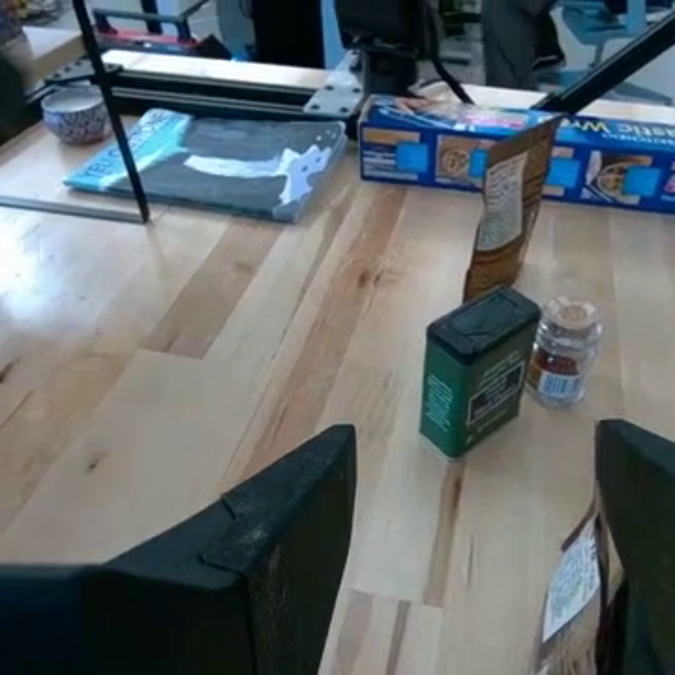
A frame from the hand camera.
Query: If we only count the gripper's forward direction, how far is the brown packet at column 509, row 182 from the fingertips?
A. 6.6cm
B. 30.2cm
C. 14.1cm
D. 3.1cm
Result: B
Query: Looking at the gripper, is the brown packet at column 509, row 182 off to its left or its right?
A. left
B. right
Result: B
